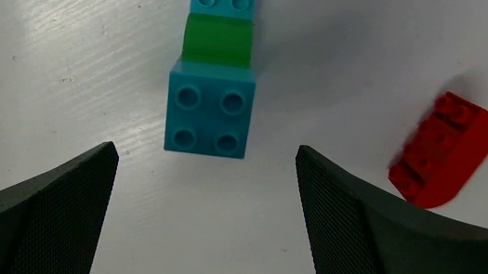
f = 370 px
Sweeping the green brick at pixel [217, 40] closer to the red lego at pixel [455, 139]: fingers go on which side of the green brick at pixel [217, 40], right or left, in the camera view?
left
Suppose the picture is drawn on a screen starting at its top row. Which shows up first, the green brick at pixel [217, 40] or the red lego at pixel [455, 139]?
the green brick
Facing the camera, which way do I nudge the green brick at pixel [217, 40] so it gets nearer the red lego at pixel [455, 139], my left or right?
left
